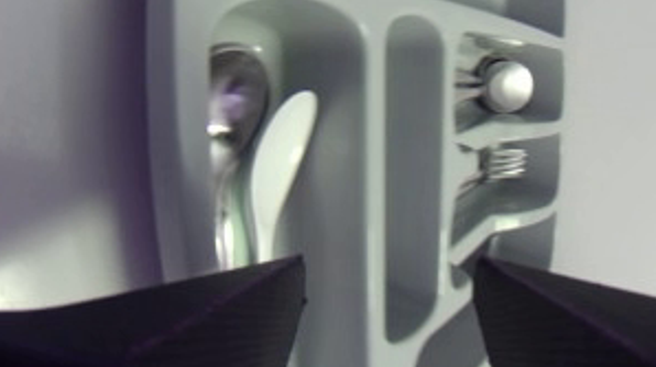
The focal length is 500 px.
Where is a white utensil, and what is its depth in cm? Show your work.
Location: (287, 132)
Edge pixels: (252, 238), (299, 92)
Apparent size = sqrt((299 - 252)^2 + (238 - 92)^2) = 153 px
Actual size ≈ 4.9 cm
Depth = focal length * actual size / apparent size = 500 * 4.9 / 153 = 16.0 cm
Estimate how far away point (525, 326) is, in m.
0.092
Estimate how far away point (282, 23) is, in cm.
14.7
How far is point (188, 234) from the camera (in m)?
0.105
